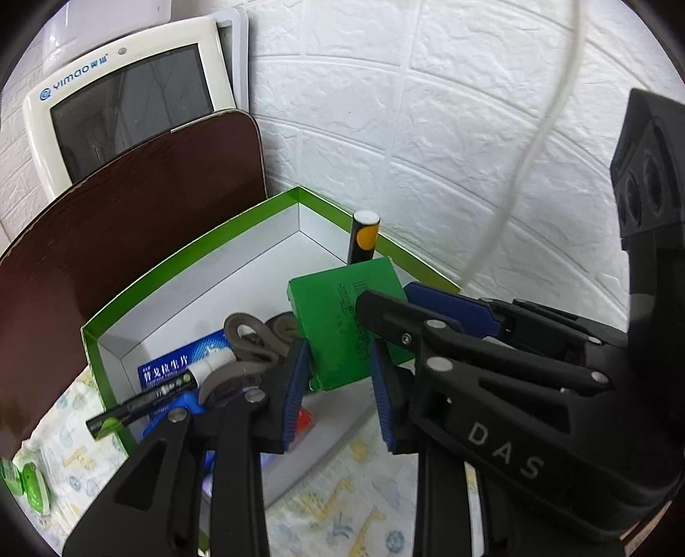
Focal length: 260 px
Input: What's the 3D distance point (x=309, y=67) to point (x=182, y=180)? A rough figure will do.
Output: 15 cm
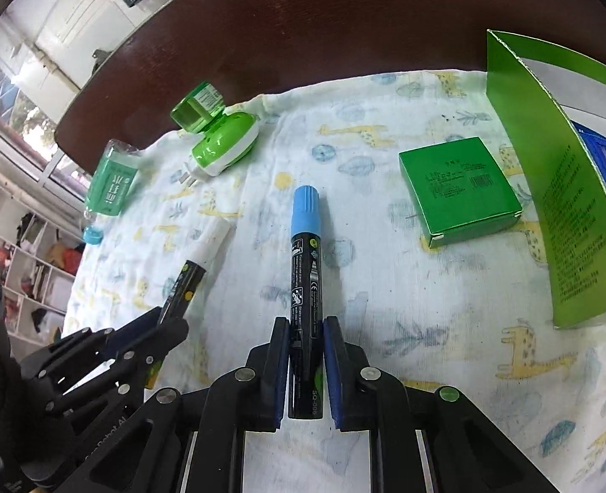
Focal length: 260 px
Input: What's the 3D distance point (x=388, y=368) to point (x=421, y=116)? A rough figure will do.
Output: 19 cm
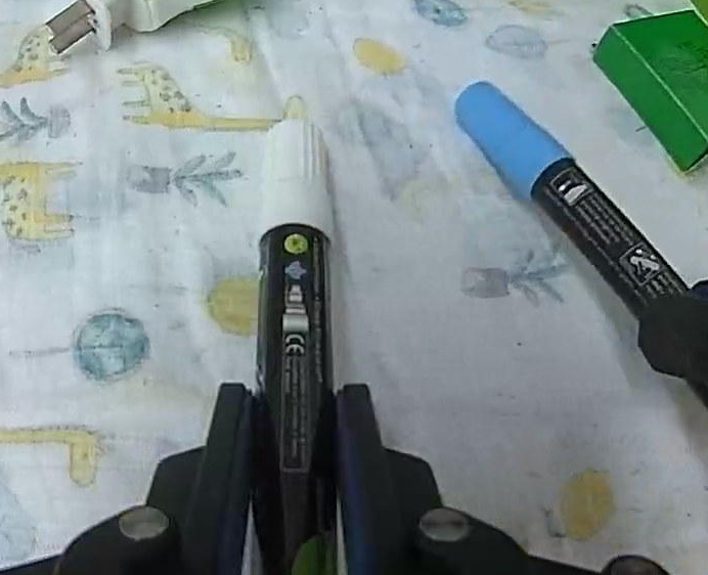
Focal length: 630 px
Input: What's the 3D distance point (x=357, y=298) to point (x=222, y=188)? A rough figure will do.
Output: 5 cm
